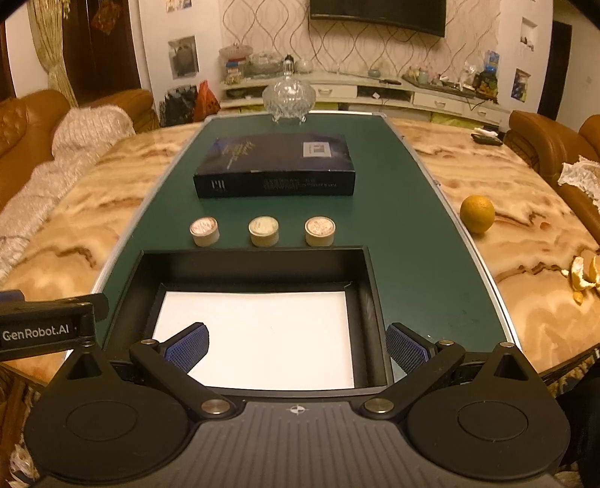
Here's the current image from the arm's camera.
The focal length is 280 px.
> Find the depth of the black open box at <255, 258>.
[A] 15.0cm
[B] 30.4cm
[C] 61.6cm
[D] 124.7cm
[B]
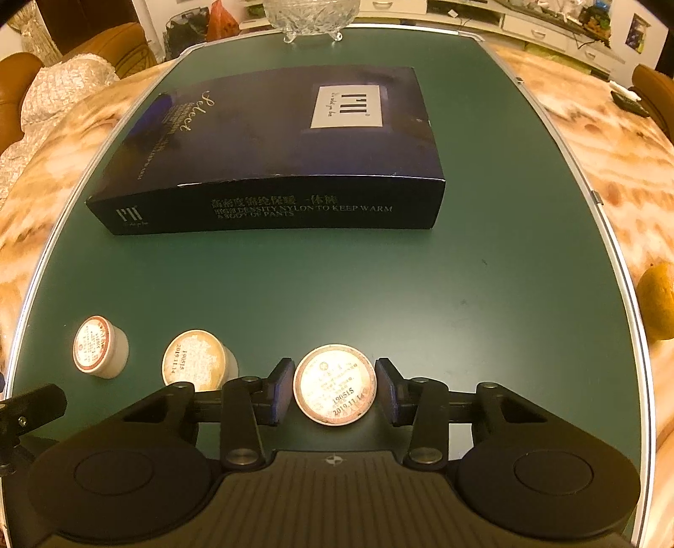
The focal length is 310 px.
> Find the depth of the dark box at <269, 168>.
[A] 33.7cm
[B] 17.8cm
[B]
